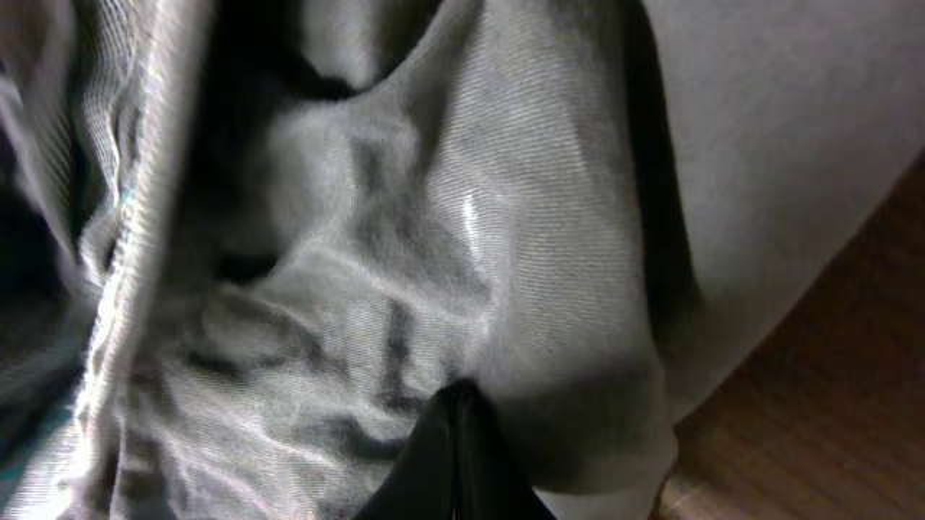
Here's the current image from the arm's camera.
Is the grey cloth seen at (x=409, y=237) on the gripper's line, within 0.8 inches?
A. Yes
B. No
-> B
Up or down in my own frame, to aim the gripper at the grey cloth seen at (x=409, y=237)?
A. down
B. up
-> B
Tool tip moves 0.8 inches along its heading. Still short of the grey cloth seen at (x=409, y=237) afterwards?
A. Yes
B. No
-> B
